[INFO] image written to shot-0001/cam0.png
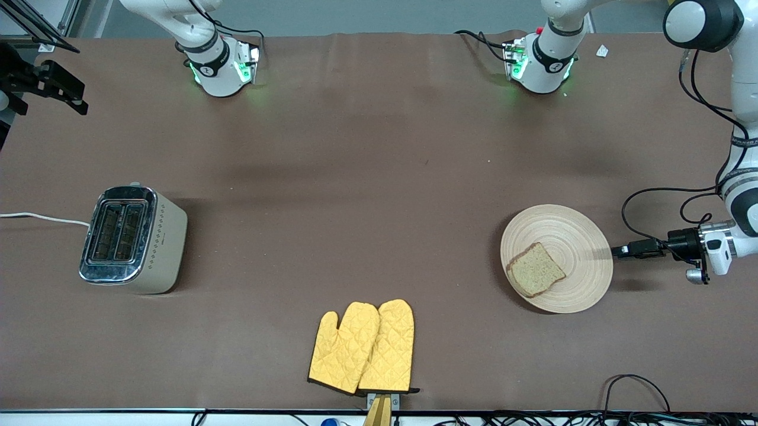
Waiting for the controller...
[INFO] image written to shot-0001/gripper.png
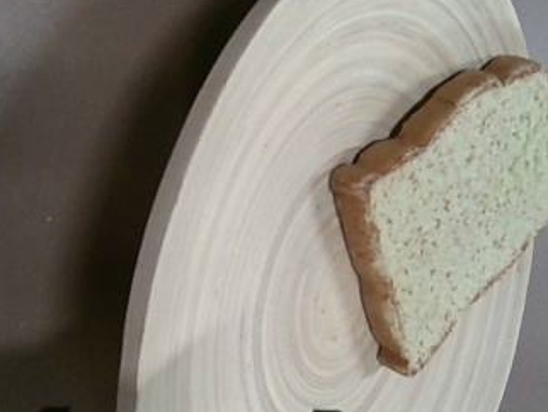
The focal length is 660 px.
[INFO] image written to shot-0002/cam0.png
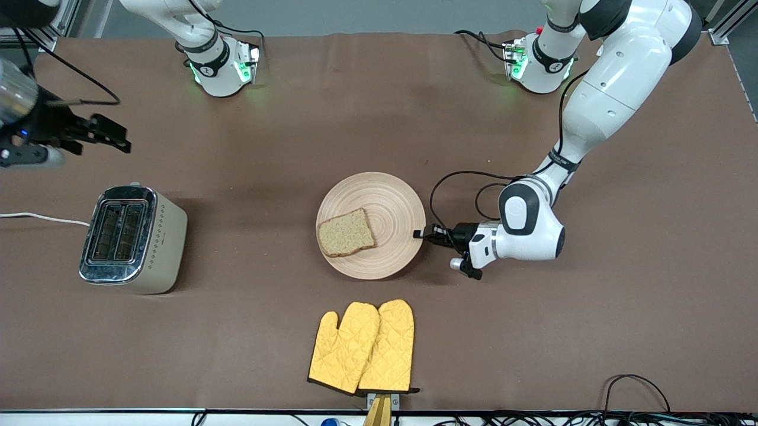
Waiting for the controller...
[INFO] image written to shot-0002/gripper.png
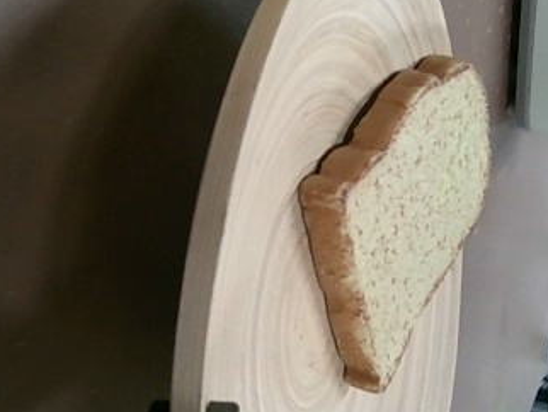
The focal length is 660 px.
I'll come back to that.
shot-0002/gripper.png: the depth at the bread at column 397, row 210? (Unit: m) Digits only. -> 0.281
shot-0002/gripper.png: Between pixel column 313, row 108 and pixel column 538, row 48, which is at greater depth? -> pixel column 538, row 48
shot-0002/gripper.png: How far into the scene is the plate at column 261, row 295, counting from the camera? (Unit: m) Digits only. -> 0.231
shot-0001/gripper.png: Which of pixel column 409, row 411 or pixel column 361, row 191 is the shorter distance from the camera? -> pixel column 361, row 191
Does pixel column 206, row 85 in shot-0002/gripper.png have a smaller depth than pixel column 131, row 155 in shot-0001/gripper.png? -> No.
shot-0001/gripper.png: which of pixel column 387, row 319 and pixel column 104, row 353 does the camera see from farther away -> pixel column 387, row 319
